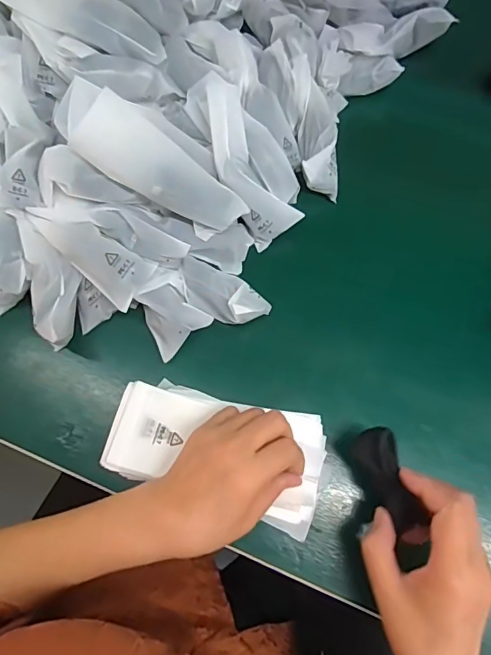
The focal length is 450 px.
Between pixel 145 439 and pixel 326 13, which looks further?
pixel 326 13

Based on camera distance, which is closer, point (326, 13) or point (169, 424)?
point (169, 424)

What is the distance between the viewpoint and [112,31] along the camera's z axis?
38.5 centimetres

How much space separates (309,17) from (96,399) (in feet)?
1.43

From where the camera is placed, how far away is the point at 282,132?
43.6 cm

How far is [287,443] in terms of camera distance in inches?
13.52

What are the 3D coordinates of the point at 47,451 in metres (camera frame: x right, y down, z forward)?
(-0.173, 0.107, 0.397)

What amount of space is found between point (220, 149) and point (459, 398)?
31.9 centimetres

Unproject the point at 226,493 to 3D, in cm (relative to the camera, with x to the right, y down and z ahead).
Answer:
(-1.3, 11.4, 31.8)

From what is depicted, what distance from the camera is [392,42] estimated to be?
46.6 centimetres

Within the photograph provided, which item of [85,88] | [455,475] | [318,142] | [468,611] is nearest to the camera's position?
[468,611]

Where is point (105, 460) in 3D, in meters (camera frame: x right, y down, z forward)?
(-0.115, 0.108, 0.373)

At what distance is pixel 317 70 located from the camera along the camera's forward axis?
453 millimetres

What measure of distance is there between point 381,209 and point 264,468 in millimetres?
284

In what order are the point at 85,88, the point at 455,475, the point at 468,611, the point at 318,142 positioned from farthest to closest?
1. the point at 318,142
2. the point at 455,475
3. the point at 85,88
4. the point at 468,611

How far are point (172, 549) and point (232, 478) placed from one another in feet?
0.20

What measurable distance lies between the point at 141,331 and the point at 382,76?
0.37 meters

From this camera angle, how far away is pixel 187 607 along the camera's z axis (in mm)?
377

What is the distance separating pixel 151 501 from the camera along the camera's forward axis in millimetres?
329

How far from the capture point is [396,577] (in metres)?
0.31

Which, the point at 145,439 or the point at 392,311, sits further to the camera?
the point at 392,311

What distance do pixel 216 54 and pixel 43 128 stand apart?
178mm

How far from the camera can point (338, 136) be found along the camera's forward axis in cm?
45.0
